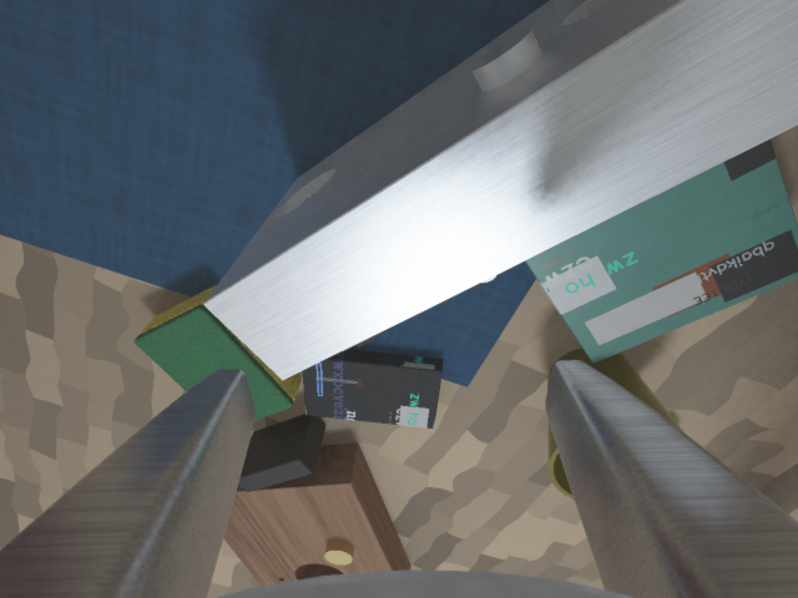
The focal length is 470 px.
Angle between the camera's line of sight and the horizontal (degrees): 55
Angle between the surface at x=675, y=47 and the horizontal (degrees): 0
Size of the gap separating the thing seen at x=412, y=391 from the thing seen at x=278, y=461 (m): 0.009
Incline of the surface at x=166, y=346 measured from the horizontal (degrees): 0
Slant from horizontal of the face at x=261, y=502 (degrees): 0
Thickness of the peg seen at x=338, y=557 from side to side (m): 0.026
